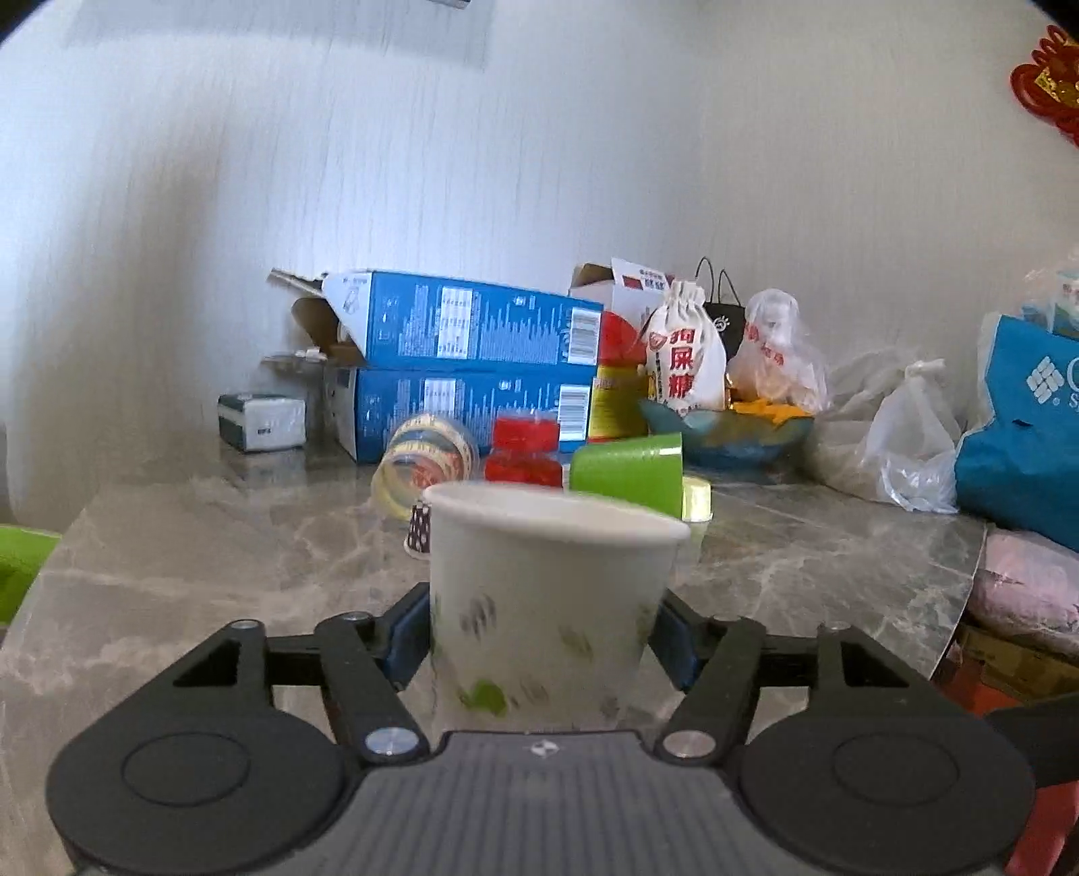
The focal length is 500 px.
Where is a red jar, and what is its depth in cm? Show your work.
Location: (526, 436)
Edges: (492, 445), (556, 450)
Span in the image = sqrt((556 - 492)^2 + (450 - 445)^2) = 64 px
Actual span: about 5.4 cm
Distance = focal length * actual span / span in the image = 500 * 5.4 / 64 = 42.2 cm
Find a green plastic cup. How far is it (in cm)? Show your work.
Location: (634, 470)
Edges: (570, 474), (682, 476)
Span in the image = sqrt((682 - 570)^2 + (476 - 474)^2) = 112 px
Actual span: about 8.0 cm
Distance = focal length * actual span / span in the image = 500 * 8.0 / 112 = 35.7 cm
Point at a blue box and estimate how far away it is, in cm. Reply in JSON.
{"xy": [406, 321], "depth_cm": 49.8}
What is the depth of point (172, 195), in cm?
49.0
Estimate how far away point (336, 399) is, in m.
0.57
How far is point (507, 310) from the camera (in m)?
0.56
